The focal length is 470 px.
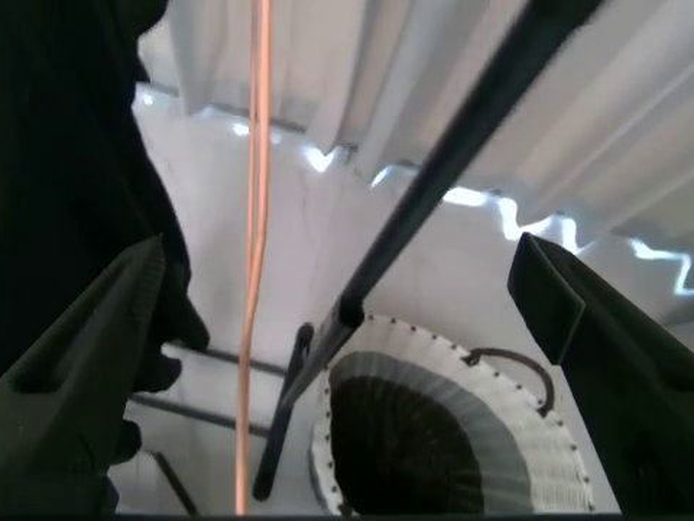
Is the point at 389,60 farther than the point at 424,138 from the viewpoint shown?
No

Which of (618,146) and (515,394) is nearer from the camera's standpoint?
(515,394)

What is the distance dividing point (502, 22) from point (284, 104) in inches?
24.05

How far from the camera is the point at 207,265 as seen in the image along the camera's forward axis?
118.0 centimetres

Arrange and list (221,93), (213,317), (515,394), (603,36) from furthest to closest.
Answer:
(221,93), (213,317), (603,36), (515,394)

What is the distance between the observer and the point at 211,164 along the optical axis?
4.260 feet

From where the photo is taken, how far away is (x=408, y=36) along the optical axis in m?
0.972

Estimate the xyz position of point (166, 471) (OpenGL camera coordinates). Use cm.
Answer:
(-38.8, -45.4, -97.4)

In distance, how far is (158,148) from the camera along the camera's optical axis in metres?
1.283

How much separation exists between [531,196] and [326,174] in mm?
587

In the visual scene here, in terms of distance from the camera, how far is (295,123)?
1358 mm

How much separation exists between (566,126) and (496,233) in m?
0.358

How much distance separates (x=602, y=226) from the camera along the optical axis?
1.369m

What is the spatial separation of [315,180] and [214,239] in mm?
339

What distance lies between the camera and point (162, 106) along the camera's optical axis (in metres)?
1.334

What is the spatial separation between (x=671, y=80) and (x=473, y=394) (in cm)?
71.6

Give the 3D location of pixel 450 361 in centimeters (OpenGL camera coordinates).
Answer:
(16.9, -16.6, -79.5)

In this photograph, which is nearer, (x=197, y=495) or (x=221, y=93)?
(x=197, y=495)

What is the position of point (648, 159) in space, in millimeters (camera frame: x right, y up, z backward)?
(705, 237, -1163)

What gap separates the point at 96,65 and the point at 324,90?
0.968 metres

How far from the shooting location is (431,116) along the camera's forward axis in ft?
3.996

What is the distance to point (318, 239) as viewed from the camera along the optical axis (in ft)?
4.186

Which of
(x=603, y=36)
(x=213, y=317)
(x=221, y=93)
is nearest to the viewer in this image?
(x=603, y=36)
